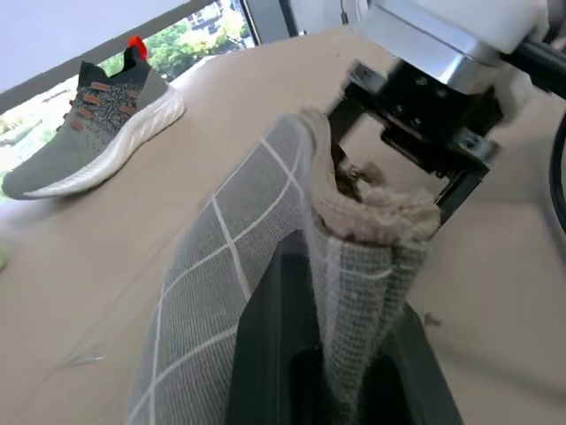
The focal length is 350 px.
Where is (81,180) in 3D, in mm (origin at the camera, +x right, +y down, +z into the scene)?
(-207, -35, 357)

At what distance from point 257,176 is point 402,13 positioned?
7.2cm

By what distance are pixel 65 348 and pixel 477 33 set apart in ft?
0.796

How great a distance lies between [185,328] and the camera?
0.318 ft

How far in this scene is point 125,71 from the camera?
1.341ft

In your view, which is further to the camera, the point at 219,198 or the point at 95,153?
the point at 95,153

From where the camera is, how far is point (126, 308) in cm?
20.6

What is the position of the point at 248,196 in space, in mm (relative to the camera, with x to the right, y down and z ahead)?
(-13, -7, 128)

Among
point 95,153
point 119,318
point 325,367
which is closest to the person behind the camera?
point 325,367

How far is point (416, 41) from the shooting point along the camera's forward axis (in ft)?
0.363

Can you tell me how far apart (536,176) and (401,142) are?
0.075 meters

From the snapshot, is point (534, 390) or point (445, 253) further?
point (445, 253)

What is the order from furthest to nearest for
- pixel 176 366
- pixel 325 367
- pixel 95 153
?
pixel 95 153 → pixel 176 366 → pixel 325 367

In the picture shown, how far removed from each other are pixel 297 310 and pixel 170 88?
1.430ft

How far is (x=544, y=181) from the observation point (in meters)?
0.171

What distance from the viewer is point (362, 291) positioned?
5.8cm

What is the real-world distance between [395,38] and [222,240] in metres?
0.089

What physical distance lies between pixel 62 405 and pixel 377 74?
0.701ft

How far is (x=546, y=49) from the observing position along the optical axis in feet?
0.340

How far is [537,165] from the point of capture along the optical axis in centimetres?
17.9

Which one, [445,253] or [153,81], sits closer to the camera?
[445,253]

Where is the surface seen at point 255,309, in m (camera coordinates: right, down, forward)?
(-0.005, 0.018, 0.066)

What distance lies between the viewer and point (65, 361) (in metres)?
0.189
